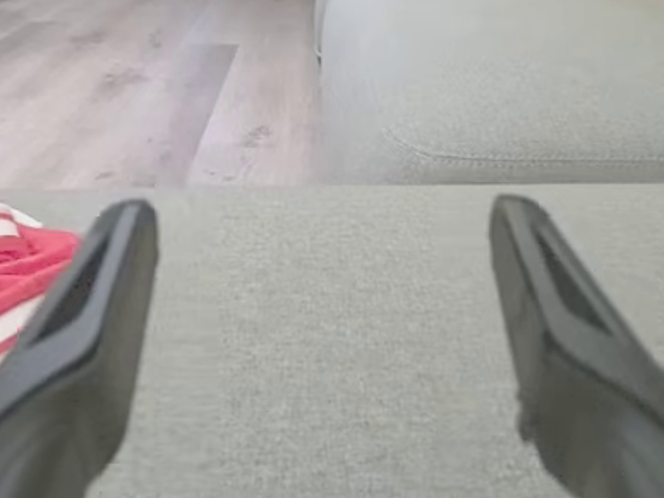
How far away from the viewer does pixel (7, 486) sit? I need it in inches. 2.7in
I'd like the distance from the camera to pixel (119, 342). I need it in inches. 3.4in
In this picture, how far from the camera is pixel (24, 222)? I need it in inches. 14.2in
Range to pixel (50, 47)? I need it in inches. 94.4in
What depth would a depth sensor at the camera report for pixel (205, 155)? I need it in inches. 64.6in
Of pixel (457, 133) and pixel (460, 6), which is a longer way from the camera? pixel (460, 6)
